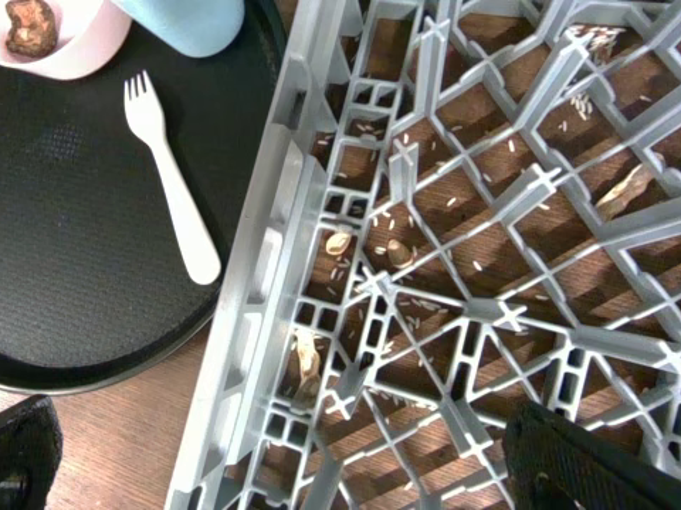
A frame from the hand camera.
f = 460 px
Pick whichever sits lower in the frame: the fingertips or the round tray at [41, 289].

The fingertips are lower in the frame.

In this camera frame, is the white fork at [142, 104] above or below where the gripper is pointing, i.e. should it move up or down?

In the picture, up.

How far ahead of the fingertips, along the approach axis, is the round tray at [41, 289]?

Estimated 8.6 in.

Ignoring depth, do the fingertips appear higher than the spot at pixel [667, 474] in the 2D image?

Yes.

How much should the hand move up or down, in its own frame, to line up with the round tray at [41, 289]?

The TCP, moving up or down in the end effector's frame to center on the round tray at [41, 289], needs to go 3.5 in down.

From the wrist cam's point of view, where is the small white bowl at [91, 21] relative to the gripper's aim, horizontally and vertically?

Shift it 4.7 in to the left and 3.4 in up.

